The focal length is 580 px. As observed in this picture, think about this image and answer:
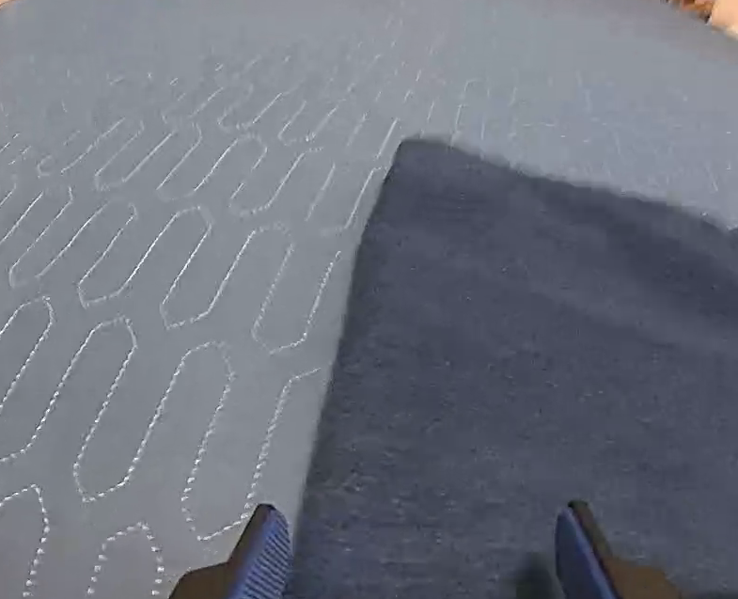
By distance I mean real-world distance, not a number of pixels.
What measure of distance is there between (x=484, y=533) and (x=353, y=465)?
0.042m

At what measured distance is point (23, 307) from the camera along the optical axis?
7.78 inches

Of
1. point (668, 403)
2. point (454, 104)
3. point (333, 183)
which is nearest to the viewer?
point (668, 403)

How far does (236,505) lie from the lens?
0.158 meters

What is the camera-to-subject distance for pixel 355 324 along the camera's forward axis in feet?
0.674

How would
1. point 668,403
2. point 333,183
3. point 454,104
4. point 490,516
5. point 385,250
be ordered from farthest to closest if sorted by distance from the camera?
point 454,104
point 333,183
point 385,250
point 668,403
point 490,516

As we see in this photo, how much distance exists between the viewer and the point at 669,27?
948 millimetres

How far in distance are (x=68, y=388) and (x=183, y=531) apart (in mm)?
67

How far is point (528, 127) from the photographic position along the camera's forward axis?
0.383 meters

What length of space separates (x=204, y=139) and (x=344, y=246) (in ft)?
0.374

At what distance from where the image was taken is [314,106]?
34.7 cm

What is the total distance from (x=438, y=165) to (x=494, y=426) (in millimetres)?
149

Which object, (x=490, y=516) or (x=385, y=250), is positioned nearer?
(x=490, y=516)

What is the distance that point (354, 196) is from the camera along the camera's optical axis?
279 mm

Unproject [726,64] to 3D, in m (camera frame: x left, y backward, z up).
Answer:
(-0.633, -0.856, 0.457)

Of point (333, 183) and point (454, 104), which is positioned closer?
point (333, 183)

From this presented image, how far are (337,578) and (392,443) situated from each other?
4.6 cm

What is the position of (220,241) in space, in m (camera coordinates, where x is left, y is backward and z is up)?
(0.063, -0.239, 0.025)

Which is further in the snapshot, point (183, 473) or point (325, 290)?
point (325, 290)

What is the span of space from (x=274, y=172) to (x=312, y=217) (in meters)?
0.041

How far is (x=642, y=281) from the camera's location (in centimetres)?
24.8

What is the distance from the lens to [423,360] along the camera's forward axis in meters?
0.193

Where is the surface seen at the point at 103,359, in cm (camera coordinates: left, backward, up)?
(9.3, -18.7, -1.9)
